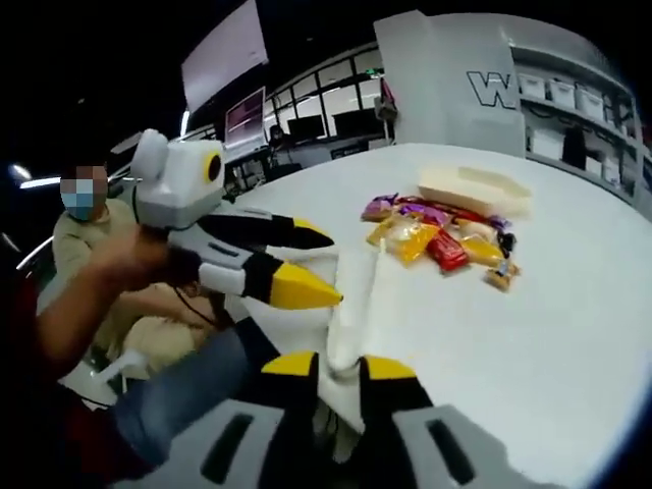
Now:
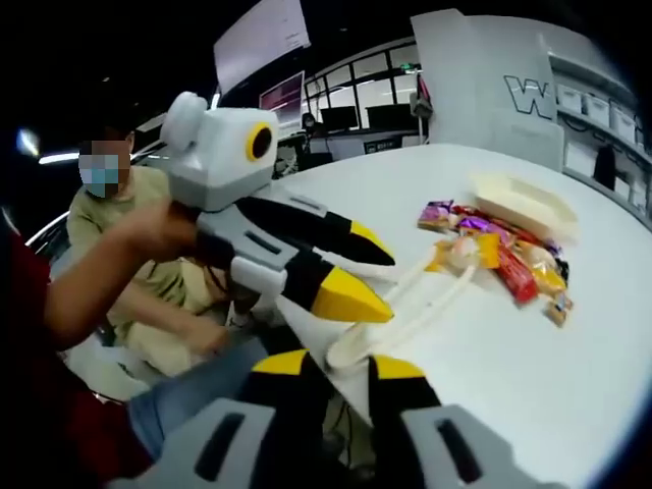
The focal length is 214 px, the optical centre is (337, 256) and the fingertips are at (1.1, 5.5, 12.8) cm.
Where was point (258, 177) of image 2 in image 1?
[214, 197]
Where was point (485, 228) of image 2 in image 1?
[421, 212]
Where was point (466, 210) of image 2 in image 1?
[408, 200]
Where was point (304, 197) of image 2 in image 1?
[252, 208]
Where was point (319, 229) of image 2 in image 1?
[269, 230]
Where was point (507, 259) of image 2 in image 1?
[442, 236]
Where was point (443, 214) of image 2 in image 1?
[384, 206]
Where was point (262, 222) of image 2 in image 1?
[221, 234]
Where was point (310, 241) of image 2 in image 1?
[262, 242]
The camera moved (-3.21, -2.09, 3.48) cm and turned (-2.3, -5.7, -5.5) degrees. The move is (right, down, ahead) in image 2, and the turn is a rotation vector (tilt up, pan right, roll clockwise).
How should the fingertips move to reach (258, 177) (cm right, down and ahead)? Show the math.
Match in image 1: (214, 197)
Lens distortion: too large to triangulate
Depth ≈ 13.8 cm
Right of the camera ≈ -5.7 cm
Down from the camera ≈ -5.6 cm
From the fingertips = (right, down, depth) - fingertips = (-5.7, -5.6, 13.8) - (1.1, 5.5, 12.8) = (-6.8, -11.1, 1.0) cm
Between the fingers? no
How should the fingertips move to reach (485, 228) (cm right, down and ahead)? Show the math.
Match in image 1: (421, 212)
Lens distortion: too large to triangulate
Depth ≈ 20.1 cm
Right of the camera ≈ 17.0 cm
Down from the camera ≈ -3.2 cm
From the fingertips = (right, down, depth) - fingertips = (17.0, -3.2, 20.1) - (1.1, 5.5, 12.8) = (15.9, -8.7, 7.3) cm
Between the fingers? no
